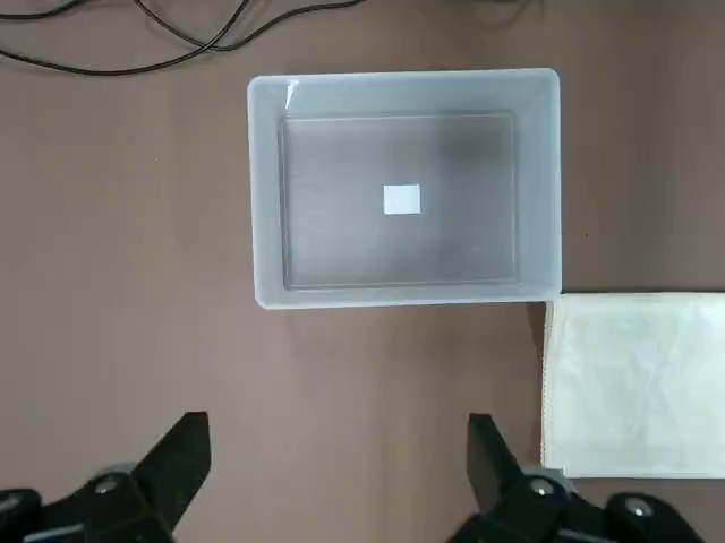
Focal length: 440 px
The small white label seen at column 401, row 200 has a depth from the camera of 0.559 metres.
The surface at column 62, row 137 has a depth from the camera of 0.552 metres.
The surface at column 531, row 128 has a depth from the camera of 0.512 metres.
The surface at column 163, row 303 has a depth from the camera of 0.563 metres.
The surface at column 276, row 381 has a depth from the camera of 0.568 metres.
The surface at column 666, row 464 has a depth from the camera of 0.565 metres.
